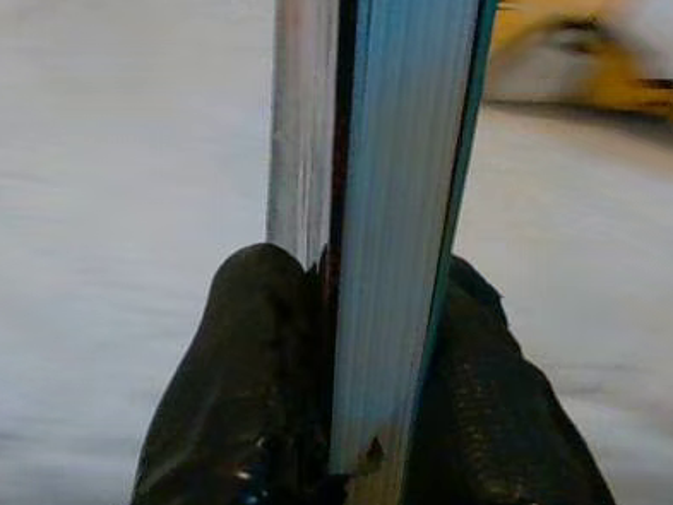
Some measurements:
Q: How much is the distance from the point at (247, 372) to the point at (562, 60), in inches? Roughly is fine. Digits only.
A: 15
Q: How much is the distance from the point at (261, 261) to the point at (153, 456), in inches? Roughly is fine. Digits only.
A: 1
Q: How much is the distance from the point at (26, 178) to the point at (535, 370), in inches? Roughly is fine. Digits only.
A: 16
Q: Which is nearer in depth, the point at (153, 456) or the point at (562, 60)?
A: point at (153, 456)
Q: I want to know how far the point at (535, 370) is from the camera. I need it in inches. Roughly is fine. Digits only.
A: 3
